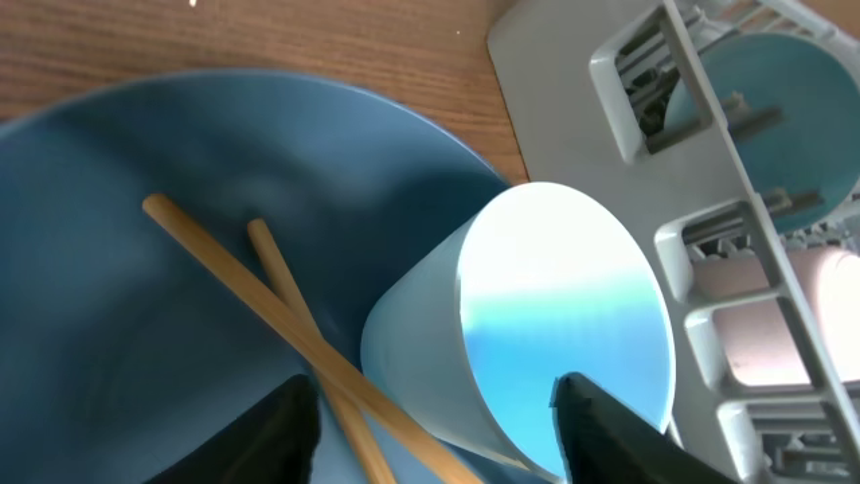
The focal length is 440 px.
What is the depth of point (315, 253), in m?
0.169
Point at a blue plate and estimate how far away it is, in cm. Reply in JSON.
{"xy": [141, 356], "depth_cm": 13.0}
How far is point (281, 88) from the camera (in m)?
0.139
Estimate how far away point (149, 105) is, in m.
0.117
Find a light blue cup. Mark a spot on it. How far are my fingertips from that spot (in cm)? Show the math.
Where the fingertips would meet: at (428, 397), depth ≈ 9.5 cm
Light blue cup: at (786, 74), depth ≈ 22.6 cm
Ahead = object depth − fingertip depth = 22.6 − 9.5 = 13.1 cm
Right of the fingertips ≈ 18.7 cm
Down from the fingertips ≈ -12.2 cm
Distance = √(ahead² + right² + down²) = √(13.1² + 18.7² + (-12.2)²) = 25.9 cm
